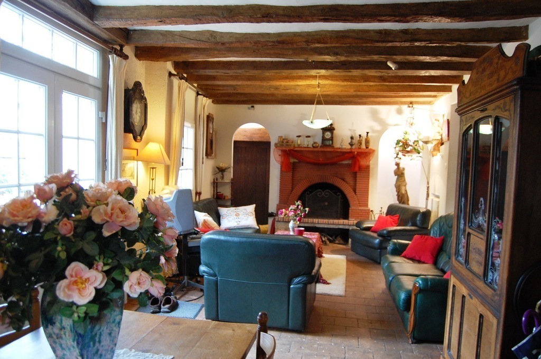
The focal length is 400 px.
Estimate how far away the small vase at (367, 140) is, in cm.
759.7
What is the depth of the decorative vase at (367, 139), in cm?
759.7
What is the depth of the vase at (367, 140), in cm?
759.7
